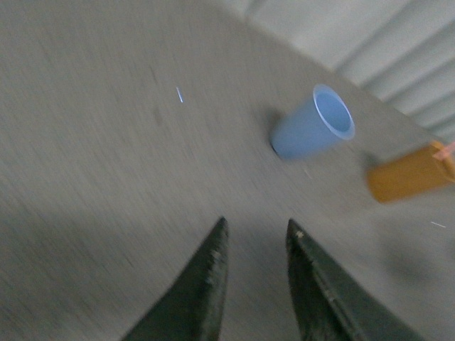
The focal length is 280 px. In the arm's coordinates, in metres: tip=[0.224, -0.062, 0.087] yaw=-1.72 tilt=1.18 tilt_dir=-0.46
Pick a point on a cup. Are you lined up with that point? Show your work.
Cup: pixel (321, 123)
Where the gripper would land if it went straight down: (91, 292)
Error right in the picture ≈ 0.197 m
Error up in the picture ≈ 0.212 m
Picture right, in the arm's axes = (cos(yaw), sin(yaw)) = (cos(-1.72), sin(-1.72)) = (-0.149, -0.989)
Picture up, in the arm's axes = (-sin(yaw), cos(yaw)) = (0.989, -0.149)
Move = error right × picture right + error up × picture up = 0.197 × (-0.149, -0.989) + 0.212 × (0.989, -0.149) = (0.180, -0.226) m
Target = tip + move = (0.224, -0.062) + (0.180, -0.226) = (0.404, -0.288) m
Length of the move = √(0.180² + (-0.226)²) = 0.289 m
Lined up (within 0.02 m)? 0.289 ≥ 0.02, so no
